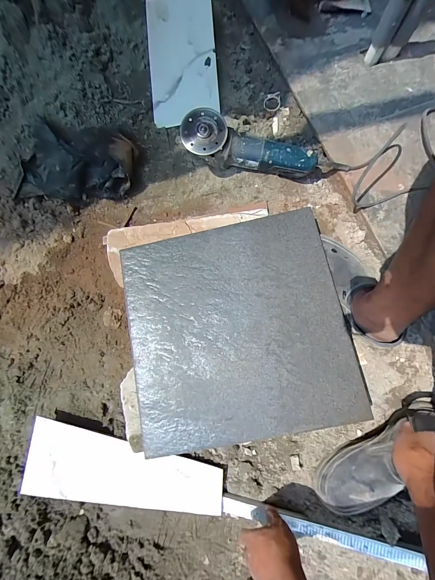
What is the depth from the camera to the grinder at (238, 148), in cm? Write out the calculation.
Opposite edges: (182, 118), (313, 172)
Actual size across the line of sight: about 30.6 cm
Size in pixels = sqrt((313 - 182)^2 + (172 - 118)^2) = 142 px
Focal length: about 260 px
Depth = focal length * actual size / size in pixels = 260 * 30.6 / 142 = 56.0 cm
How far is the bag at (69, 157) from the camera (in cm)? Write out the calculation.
Opposite edges: (22, 161), (131, 181)
Actual size across the line of sight: about 27.3 cm
Size in pixels = sqrt((131 - 22)^2 + (181 - 161)^2) = 111 px
Depth = focal length * actual size / size in pixels = 260 * 27.3 / 111 = 63.9 cm
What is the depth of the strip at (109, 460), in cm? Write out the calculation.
Opposite edges: (26, 454), (223, 483)
Actual size across the line of sight: about 39.3 cm
Size in pixels = sqrt((223 - 26)^2 + (483 - 454)^2) = 199 px
Depth = focal length * actual size / size in pixels = 260 * 39.3 / 199 = 51.3 cm
